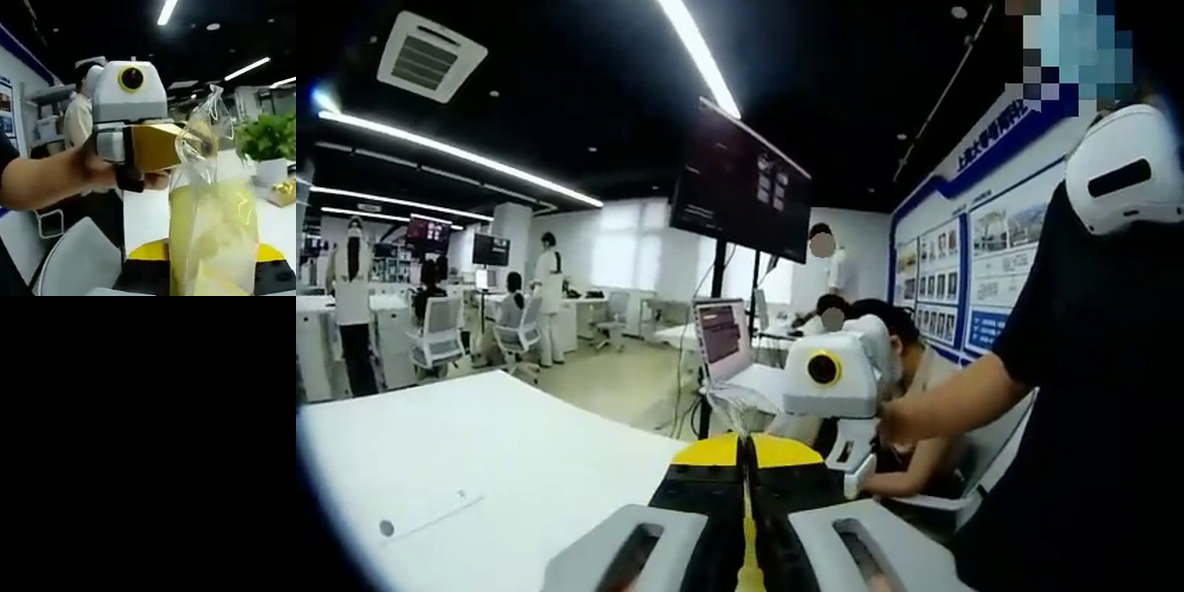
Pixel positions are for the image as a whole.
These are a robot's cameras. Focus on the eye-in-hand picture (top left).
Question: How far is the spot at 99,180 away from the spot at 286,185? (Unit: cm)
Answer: 63.1

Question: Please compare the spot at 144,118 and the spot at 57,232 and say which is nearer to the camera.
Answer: spot at 144,118

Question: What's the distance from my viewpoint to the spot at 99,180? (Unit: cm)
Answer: 25.4

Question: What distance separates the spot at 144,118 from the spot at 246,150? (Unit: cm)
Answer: 73.7

